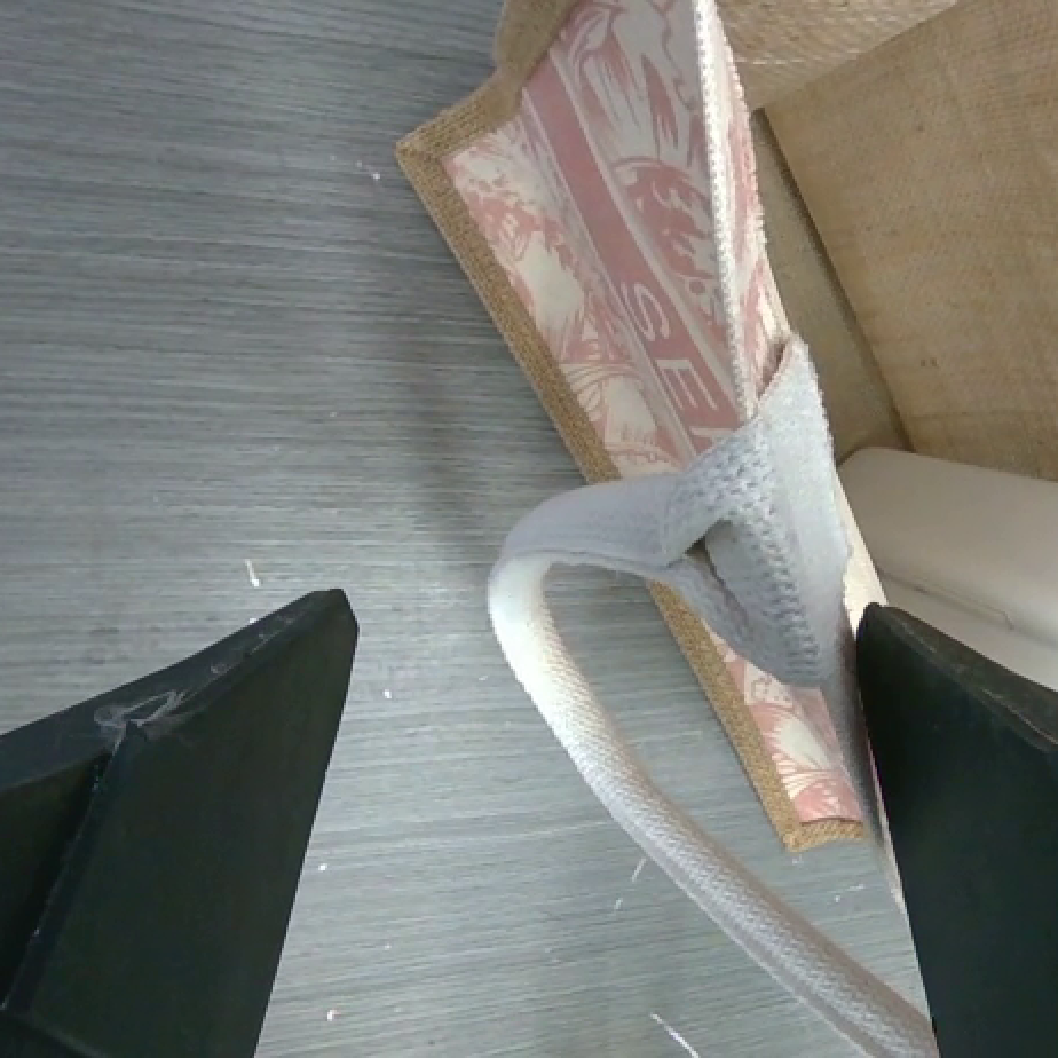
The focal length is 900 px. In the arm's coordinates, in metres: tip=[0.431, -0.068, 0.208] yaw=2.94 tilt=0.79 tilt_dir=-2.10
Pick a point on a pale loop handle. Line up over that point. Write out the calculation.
Pale loop handle: pixel (736, 530)
Where the gripper would land: (442, 482)
Gap right in the image ≈ 0.004 m
Gap up in the image ≈ 0.020 m (measured parallel to the ground, though from here the point appears below the landing spot)
Image right, in the arm's axes = (cos(yaw), sin(yaw)) = (cos(2.94), sin(2.94)) = (-0.980, 0.200)
Image up, in the arm's axes = (-sin(yaw), cos(yaw)) = (-0.200, -0.980)
Move = gap right * image right + gap up * image up = 0.004 * (-0.980, 0.200) + 0.020 * (-0.200, -0.980) = (-0.008, -0.019) m
New position = tip + move = (0.431, -0.068) + (-0.008, -0.019) = (0.423, -0.087) m
Length of the move = sqrt((-0.008)^2 + (-0.019)^2) = 0.021 m
Lined up before moving (within 0.02 m)? 0.021 >= 0.02, so no
